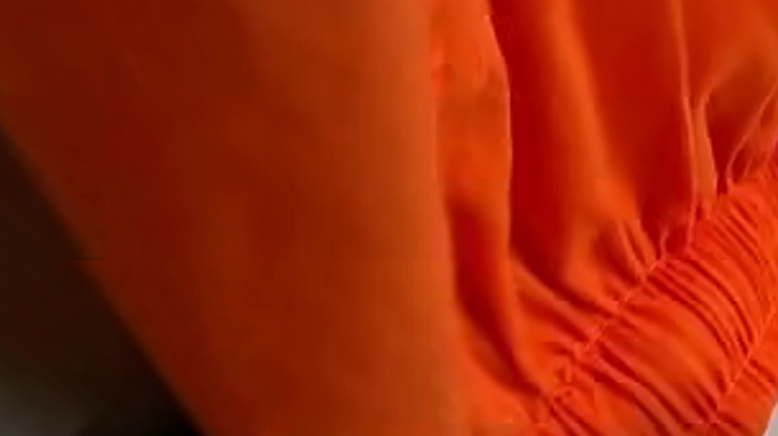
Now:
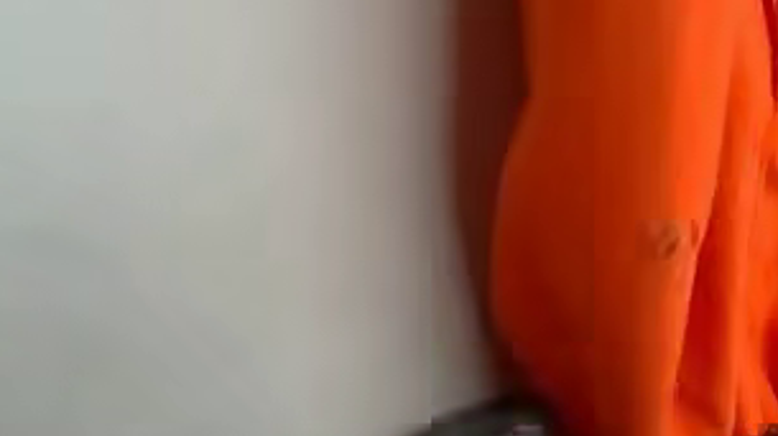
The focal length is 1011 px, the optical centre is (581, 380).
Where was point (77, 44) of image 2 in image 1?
out of view
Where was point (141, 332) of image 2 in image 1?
out of view
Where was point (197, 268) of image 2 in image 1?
out of view
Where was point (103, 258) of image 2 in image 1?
out of view
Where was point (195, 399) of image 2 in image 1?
out of view
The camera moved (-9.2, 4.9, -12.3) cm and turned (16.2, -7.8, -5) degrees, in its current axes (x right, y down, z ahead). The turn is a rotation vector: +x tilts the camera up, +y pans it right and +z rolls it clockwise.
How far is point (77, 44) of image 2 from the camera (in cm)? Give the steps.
Same point in image 1: out of view, so can't triangulate
Depth ≈ 7.5 cm
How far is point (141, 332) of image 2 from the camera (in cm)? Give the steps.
Same point in image 1: out of view, so can't triangulate
Depth ≈ 8.0 cm
